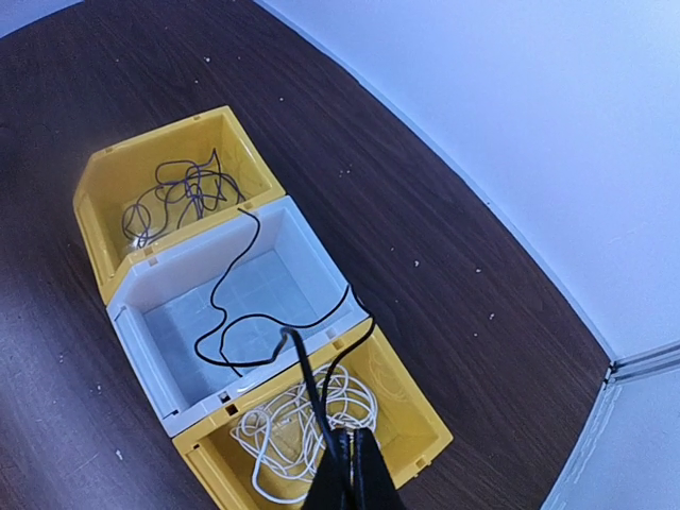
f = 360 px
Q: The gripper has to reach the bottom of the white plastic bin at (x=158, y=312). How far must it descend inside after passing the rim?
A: 7.7 cm
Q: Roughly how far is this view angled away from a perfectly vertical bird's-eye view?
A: 30 deg
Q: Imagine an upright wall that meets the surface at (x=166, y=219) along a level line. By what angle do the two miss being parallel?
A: 89 deg
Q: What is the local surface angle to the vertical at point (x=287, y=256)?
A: 0 deg
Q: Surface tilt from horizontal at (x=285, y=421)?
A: 7 deg
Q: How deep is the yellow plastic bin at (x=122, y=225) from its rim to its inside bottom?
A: 7.5 cm
